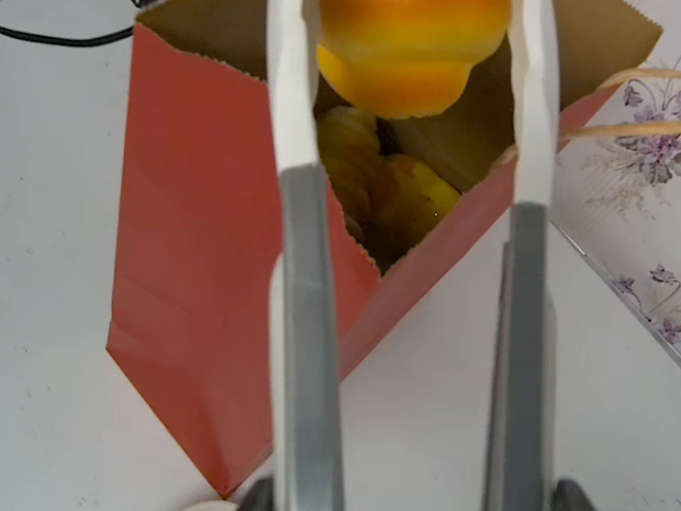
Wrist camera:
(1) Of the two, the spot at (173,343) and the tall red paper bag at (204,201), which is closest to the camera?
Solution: the tall red paper bag at (204,201)
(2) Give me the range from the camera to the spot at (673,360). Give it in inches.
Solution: Maybe 22.1 inches.
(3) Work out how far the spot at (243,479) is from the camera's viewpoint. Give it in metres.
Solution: Roughly 0.380 metres.
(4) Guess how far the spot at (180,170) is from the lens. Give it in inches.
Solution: Maybe 8.3 inches.
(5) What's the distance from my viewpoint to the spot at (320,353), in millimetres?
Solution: About 89 millimetres.
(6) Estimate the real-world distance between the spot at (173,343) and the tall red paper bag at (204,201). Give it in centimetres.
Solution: About 11.4 centimetres.
